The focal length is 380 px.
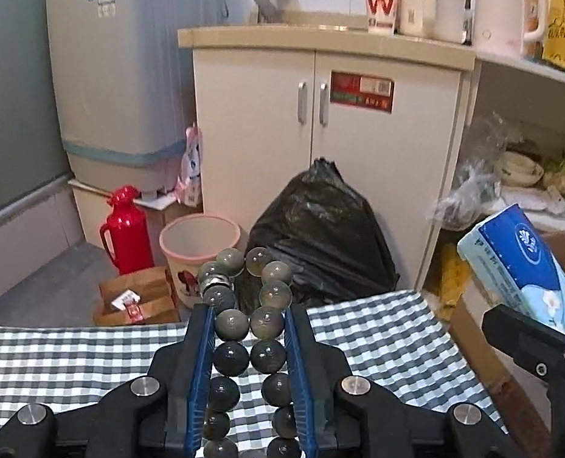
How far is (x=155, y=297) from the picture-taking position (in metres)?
0.819

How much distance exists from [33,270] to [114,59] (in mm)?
861

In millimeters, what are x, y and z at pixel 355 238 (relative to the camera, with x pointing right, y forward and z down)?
(164, 833, 21)

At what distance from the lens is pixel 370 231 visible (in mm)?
820

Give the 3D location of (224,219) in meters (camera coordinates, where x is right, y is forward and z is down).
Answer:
(-0.176, 1.137, -0.029)

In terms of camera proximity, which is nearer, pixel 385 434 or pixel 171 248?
pixel 385 434

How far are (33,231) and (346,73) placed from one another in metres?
1.183

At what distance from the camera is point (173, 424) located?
0.218ft

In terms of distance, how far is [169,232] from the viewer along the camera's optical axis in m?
1.080

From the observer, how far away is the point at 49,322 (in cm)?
101.4

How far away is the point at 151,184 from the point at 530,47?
44.21 inches

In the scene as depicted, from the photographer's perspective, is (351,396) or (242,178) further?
(242,178)

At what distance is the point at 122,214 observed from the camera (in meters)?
1.000

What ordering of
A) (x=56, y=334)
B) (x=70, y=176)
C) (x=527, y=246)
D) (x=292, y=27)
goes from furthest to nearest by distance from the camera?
1. (x=70, y=176)
2. (x=292, y=27)
3. (x=56, y=334)
4. (x=527, y=246)

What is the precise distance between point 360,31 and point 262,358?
2.612 feet

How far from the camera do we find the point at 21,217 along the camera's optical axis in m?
1.104

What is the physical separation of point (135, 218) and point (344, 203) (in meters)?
0.588

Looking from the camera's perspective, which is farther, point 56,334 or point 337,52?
point 337,52

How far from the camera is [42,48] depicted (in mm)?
984

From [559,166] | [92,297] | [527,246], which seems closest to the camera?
[527,246]

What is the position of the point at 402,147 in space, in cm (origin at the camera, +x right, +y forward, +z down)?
(27.7, 81.7, -18.5)

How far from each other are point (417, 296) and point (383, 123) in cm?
49.6

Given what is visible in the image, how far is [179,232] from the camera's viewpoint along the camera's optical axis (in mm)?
1105
